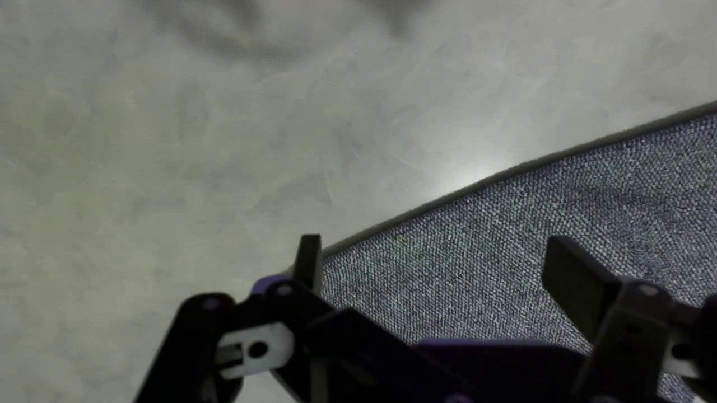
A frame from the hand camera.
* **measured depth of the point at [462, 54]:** 30 cm
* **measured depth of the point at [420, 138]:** 33 cm
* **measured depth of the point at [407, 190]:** 34 cm
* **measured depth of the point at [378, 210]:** 35 cm
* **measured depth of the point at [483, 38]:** 30 cm
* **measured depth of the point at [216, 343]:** 9 cm
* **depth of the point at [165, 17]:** 31 cm
